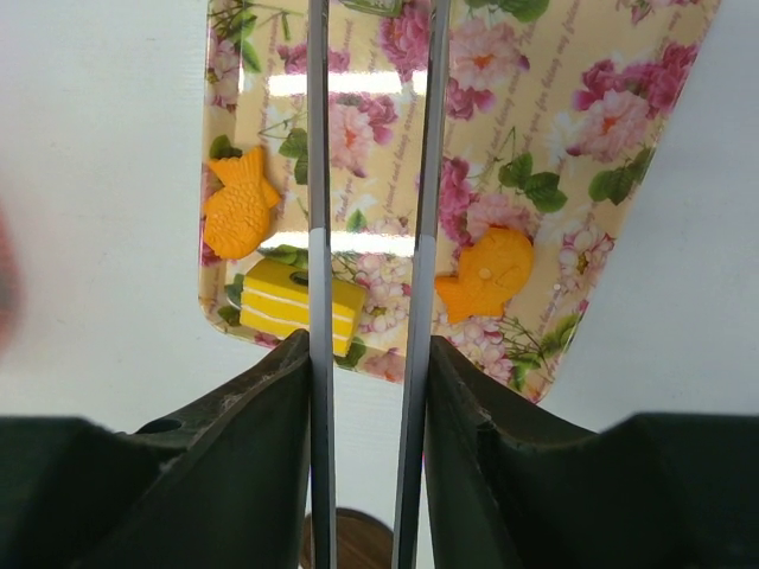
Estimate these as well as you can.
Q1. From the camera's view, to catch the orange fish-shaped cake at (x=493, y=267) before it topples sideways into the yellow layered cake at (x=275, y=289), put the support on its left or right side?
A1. Left.

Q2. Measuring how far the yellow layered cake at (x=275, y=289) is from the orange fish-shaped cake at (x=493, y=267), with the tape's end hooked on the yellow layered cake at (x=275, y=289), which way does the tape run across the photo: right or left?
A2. Right.

